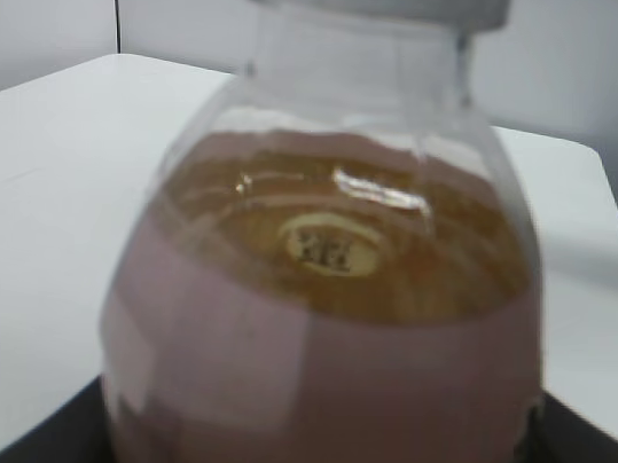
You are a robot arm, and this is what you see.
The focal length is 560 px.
(1) Estimate the extra distance from the camera to the surface at (565, 166) compared with the surface at (615, 394).
A. 2.0in
B. 8.2in
C. 3.2in
D. 5.1in
Solution: B. 8.2in
(2) What depth would a depth sensor at the camera report for the surface at (45, 143)?
A. 20.6in
B. 14.3in
Solution: B. 14.3in
(3) Is the surface at (106, 45) nearer the camera than the surface at (519, 240) is?
A. No
B. Yes
Solution: A. No
(4) If I'm looking through this camera, how far away is the surface at (98, 135)?
A. 15.2in
B. 28.7in
Solution: A. 15.2in
(5) I'm wondering how far the surface at (615, 394) is from the surface at (98, 135).
A. 13.3in
B. 28.2in
C. 6.2in
Solution: A. 13.3in
(6) Along the viewing direction, how far away is the surface at (479, 243)?
A. 3.0in
B. 6.3in
C. 13.0in
D. 26.9in
Solution: C. 13.0in
(7) what is distance between the surface at (106, 45) and the surface at (565, 166)
A. 18.5in
B. 37.5in
Solution: A. 18.5in
